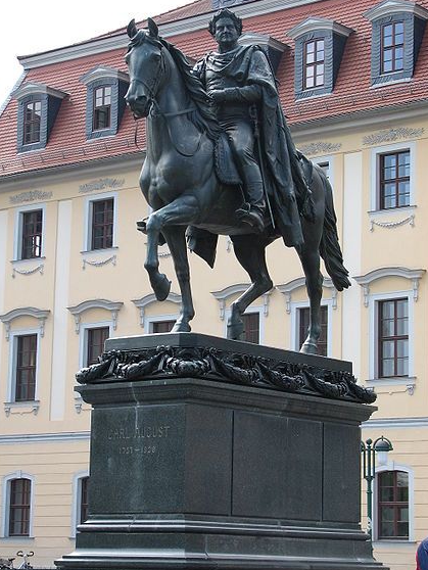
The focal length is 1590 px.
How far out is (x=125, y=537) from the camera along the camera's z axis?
37.8 feet

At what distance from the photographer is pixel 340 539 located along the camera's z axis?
13056mm

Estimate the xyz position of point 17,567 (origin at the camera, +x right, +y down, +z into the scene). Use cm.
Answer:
(-471, 679, 3827)

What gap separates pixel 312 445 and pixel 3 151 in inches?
1186

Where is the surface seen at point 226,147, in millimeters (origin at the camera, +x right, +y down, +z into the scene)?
(99, -1113, 12899)

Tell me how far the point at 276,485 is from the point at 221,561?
3.93ft

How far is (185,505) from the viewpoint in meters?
11.3

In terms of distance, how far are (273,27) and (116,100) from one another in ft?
15.1

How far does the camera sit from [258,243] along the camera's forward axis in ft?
45.1

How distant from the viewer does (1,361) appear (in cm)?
4027

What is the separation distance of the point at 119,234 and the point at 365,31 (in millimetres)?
7917

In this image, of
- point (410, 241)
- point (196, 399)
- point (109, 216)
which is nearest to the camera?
point (196, 399)

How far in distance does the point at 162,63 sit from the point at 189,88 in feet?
1.29

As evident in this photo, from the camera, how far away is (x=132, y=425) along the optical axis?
463 inches

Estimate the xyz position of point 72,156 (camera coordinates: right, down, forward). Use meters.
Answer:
(-3.54, -3.20, 39.71)

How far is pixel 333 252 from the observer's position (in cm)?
1486

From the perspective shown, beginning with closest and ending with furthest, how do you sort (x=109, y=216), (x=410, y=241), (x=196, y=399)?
1. (x=196, y=399)
2. (x=410, y=241)
3. (x=109, y=216)

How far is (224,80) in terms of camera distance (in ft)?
43.7

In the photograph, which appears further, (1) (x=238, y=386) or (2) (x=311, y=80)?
(2) (x=311, y=80)

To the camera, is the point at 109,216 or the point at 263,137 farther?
the point at 109,216

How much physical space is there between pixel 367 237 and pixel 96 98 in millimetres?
9502

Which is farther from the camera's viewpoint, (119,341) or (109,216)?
(109,216)

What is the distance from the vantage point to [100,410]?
1202 centimetres
